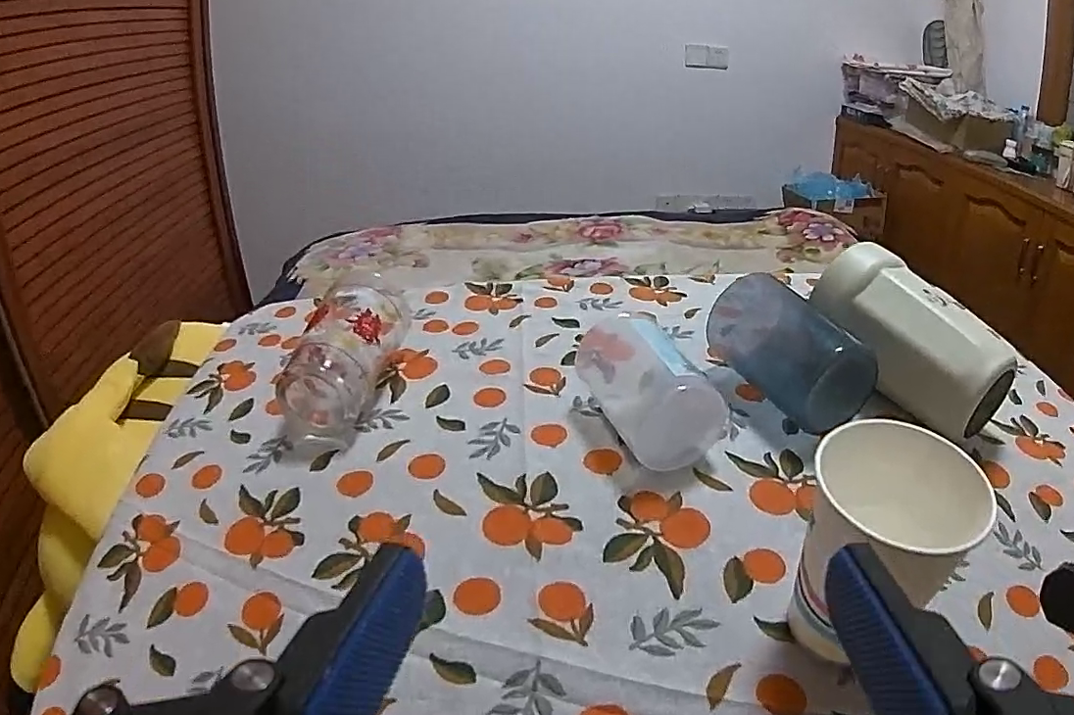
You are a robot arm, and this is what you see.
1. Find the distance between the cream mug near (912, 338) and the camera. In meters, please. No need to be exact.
0.34m
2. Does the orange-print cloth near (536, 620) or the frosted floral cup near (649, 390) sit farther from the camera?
the frosted floral cup
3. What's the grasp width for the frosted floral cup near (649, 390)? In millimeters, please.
56mm
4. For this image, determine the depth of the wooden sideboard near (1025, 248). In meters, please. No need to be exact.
1.37m
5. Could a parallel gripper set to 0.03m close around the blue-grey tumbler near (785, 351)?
no
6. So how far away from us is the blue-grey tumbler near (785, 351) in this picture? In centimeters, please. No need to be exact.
33cm
